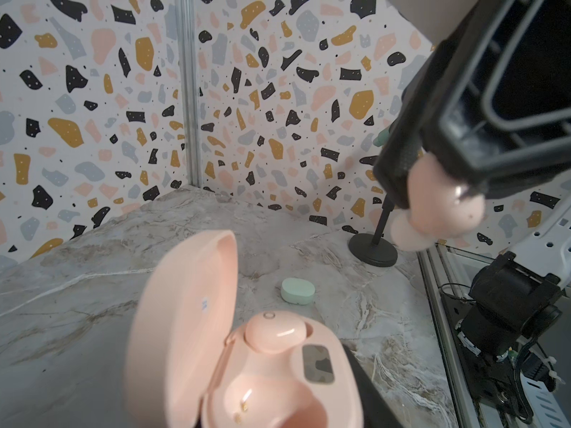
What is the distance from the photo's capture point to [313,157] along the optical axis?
0.70m

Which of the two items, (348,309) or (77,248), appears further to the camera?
(77,248)

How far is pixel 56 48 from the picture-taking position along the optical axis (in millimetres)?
420

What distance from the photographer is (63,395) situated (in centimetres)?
25.4

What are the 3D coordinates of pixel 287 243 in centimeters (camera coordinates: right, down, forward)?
(0.3, 6.9, 57.2)

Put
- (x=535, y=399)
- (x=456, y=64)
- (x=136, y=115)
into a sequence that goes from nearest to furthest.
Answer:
(x=456, y=64), (x=535, y=399), (x=136, y=115)

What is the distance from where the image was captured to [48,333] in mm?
311

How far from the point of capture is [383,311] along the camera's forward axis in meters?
0.43

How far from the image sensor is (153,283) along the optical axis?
0.203 feet

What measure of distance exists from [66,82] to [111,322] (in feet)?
1.36

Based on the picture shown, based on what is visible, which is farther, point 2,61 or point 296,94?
point 296,94

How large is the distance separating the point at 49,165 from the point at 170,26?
1.394 ft

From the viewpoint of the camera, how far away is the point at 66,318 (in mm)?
332

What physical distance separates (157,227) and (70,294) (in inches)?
8.31

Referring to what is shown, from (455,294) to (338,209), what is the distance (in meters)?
0.34

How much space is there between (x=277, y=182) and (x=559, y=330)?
0.70 meters

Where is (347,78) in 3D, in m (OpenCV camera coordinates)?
(0.153, -0.310, 0.605)

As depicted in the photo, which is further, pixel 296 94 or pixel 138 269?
pixel 296 94

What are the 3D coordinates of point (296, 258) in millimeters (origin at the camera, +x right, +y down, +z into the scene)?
(24, 95, 526)

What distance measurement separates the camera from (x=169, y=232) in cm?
54.4

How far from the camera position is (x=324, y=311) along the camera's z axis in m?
0.41

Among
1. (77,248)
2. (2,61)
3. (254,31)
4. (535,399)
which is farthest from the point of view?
(254,31)

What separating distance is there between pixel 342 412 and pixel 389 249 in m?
0.58
